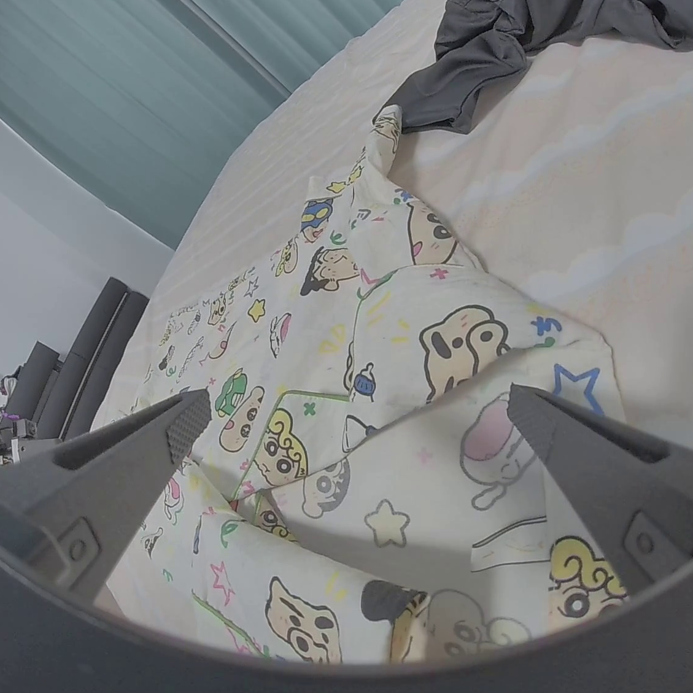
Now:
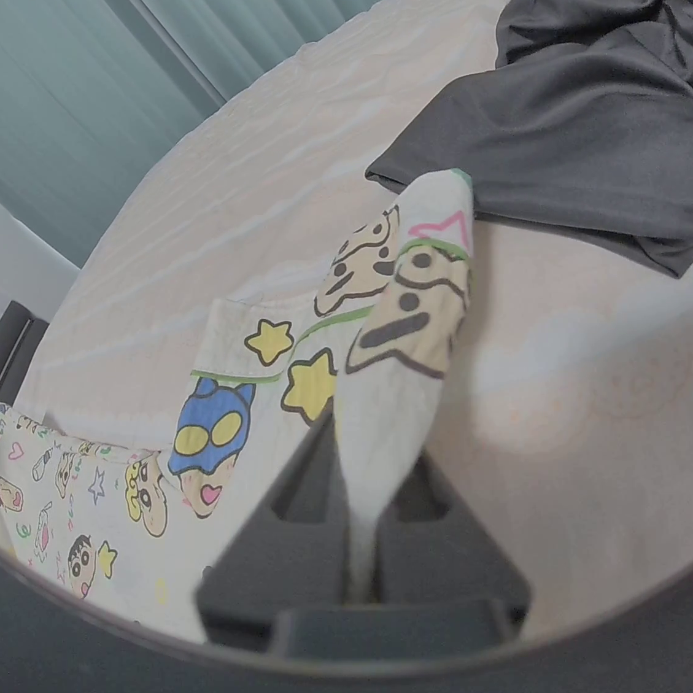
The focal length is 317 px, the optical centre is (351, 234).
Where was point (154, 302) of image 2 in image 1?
[269, 214]
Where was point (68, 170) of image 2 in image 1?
[157, 165]
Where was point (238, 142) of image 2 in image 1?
[309, 122]
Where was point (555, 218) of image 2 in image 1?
[424, 122]
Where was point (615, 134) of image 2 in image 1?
[452, 88]
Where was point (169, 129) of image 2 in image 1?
[243, 121]
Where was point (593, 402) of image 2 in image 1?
[428, 170]
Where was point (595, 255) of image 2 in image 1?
[441, 132]
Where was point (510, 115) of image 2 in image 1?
[426, 88]
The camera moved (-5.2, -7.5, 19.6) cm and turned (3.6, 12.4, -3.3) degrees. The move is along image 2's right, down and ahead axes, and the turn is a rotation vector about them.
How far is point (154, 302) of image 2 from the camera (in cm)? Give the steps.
Same point in image 1: (269, 214)
Lens distortion: too large to triangulate
Depth ≈ 25.8 cm
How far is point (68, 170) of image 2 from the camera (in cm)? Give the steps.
Same point in image 1: (157, 165)
Lens distortion: too large to triangulate
Depth ≈ 135.3 cm
